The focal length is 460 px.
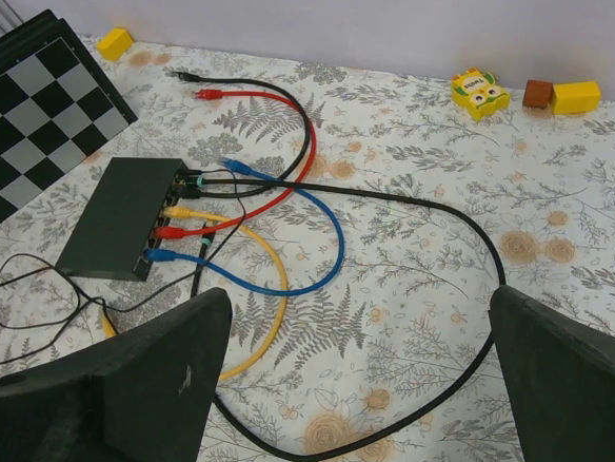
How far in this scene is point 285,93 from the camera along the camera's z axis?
0.641 meters

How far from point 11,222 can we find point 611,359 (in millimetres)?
705

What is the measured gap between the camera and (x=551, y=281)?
0.421 meters

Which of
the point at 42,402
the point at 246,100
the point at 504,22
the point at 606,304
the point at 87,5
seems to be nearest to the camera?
the point at 42,402

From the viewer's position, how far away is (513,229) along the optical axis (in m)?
0.460

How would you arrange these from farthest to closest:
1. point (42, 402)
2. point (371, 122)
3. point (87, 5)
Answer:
1. point (87, 5)
2. point (371, 122)
3. point (42, 402)

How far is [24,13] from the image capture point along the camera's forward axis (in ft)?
2.818

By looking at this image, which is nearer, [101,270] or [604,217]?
[604,217]

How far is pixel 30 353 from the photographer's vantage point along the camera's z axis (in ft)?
1.678

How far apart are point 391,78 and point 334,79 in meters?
0.080

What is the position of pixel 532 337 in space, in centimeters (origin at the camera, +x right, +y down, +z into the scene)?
(5.5, 2.6, 10.6)

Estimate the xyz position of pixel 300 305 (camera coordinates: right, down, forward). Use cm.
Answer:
(-0.6, 7.6, 47.2)

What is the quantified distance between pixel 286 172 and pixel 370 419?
0.994ft

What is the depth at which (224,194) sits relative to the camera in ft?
1.850

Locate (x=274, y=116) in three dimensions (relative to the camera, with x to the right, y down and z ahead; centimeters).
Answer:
(-4.3, -15.5, 63.1)

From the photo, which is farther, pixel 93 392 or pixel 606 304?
pixel 606 304

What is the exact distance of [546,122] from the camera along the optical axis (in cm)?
52.3

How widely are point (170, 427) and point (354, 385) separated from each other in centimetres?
33.3

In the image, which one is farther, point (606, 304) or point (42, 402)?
point (606, 304)

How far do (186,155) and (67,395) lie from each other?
580 mm

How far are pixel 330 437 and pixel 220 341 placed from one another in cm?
29.8

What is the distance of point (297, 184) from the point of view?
0.542 meters

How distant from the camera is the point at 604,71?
50.0 centimetres
